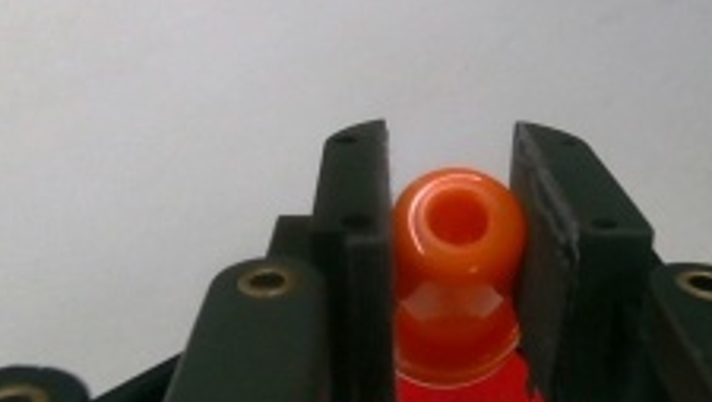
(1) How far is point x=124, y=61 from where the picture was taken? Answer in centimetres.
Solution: approximately 26.5 centimetres
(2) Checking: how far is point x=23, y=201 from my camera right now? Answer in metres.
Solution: approximately 0.216 metres
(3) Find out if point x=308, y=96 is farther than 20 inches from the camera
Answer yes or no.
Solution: no
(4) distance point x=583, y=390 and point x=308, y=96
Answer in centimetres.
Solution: approximately 18.4 centimetres
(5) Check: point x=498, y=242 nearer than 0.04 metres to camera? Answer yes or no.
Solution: no
